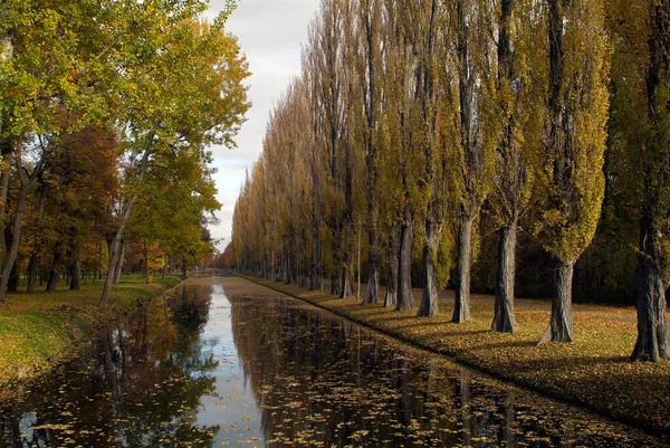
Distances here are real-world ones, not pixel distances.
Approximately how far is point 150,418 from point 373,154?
19.7 m

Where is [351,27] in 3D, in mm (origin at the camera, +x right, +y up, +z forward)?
(913, 11077, 28812)

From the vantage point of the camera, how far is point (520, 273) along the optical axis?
3020 centimetres

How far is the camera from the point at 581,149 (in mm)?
11812

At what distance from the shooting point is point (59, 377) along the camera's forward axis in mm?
10875

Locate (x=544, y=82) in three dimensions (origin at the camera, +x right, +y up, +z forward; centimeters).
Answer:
(511, 346, 1248)

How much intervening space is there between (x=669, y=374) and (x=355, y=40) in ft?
77.0

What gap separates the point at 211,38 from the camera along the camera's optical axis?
44.5 feet

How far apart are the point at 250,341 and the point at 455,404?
896 centimetres

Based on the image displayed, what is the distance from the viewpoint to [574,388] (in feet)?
30.0

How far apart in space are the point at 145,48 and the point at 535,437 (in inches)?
436

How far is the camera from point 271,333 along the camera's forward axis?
1789 cm

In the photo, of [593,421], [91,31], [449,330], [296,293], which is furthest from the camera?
[296,293]

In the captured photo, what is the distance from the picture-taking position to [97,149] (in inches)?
981

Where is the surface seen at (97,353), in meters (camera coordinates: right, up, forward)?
(-6.48, -3.54, 13.96)

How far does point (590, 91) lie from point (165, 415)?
11294 millimetres

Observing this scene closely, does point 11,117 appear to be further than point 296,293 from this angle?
No

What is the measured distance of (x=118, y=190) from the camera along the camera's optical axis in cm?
2195

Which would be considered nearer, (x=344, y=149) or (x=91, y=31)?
(x=91, y=31)

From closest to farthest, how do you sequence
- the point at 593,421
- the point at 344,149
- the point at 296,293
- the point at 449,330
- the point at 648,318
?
1. the point at 593,421
2. the point at 648,318
3. the point at 449,330
4. the point at 344,149
5. the point at 296,293

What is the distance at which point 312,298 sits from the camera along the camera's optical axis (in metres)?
33.1

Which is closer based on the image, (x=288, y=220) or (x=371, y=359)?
(x=371, y=359)

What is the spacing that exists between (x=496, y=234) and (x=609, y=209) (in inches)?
263
